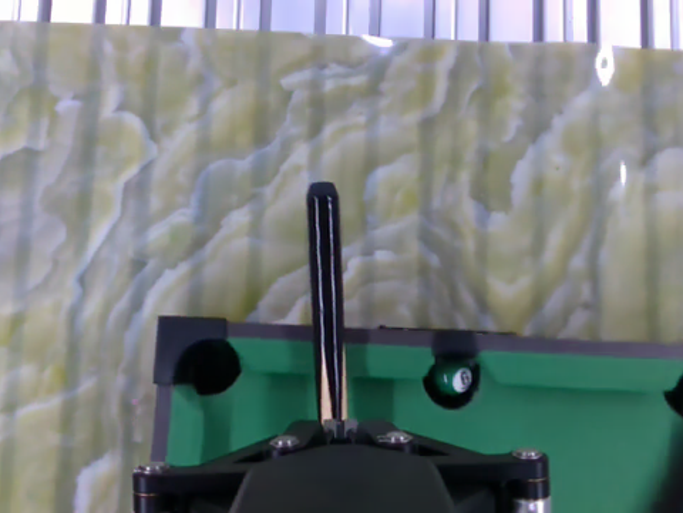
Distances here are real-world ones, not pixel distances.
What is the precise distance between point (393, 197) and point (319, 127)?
7.4 cm

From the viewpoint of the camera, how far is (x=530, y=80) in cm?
47.5

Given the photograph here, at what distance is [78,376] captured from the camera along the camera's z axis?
44.9cm

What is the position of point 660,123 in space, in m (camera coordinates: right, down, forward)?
(0.233, -0.097, 0.471)

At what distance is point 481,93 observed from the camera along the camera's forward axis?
1.555 feet

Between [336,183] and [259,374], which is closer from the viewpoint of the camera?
[259,374]

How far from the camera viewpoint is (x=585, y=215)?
18.23 inches

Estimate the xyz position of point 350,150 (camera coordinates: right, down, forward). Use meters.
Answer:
(0.007, -0.077, 0.469)

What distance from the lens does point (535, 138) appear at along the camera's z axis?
469 mm

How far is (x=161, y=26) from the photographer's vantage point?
1.571 ft

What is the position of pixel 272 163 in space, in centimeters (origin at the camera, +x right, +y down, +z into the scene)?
(-5.0, -6.8, 46.7)

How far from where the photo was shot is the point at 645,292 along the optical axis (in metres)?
0.457

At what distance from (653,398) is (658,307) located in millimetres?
120

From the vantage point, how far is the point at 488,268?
1.507 feet

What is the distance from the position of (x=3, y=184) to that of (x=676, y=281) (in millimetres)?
486

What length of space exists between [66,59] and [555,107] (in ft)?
1.179

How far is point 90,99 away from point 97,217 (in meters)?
0.087

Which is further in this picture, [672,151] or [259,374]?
[672,151]

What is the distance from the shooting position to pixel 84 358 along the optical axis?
451mm

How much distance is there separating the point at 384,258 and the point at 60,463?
0.870 feet
